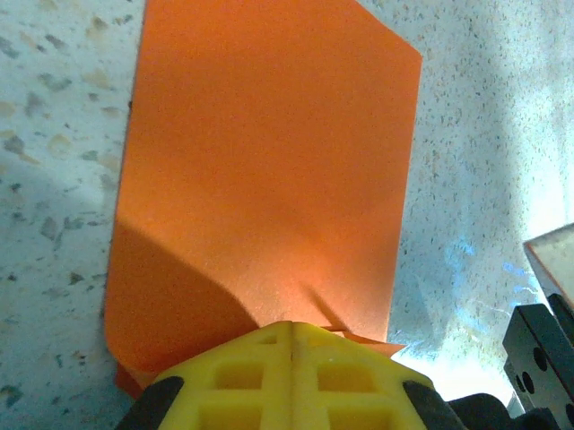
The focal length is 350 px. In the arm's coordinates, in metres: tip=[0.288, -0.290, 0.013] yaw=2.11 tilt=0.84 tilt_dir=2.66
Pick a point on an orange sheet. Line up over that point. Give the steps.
Orange sheet: pixel (267, 151)
Where the gripper would land: (282, 338)
Offset right in the picture: about -0.007 m
Offset up in the picture: about 0.049 m
Picture right, in the arm's axes = (cos(yaw), sin(yaw)) = (cos(2.11), sin(2.11)) = (-0.513, 0.858)
Picture up, in the arm's axes = (-sin(yaw), cos(yaw)) = (-0.858, -0.513)
Move = offset right * picture right + offset up * picture up = -0.007 * (-0.513, 0.858) + 0.049 * (-0.858, -0.513) = (-0.038, -0.031) m
Goal = tip + move = (0.288, -0.290) + (-0.038, -0.031) = (0.250, -0.321) m
Length of the move = sqrt((-0.038)^2 + (-0.031)^2) = 0.049 m
Lined up already (within 0.02 m)? 0.049 >= 0.02, so no
